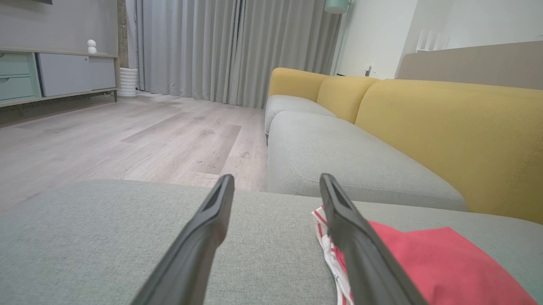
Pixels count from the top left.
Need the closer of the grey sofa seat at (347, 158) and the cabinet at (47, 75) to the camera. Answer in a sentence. Comparing how far the grey sofa seat at (347, 158) and the cabinet at (47, 75) are from the camera, the nearer is the grey sofa seat.
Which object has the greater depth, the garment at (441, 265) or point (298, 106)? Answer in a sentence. Of the garment at (441, 265) and point (298, 106), the one sitting further away is point (298, 106).
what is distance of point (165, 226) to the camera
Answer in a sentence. Seen from the camera, point (165, 226) lies at a depth of 26.8 cm.
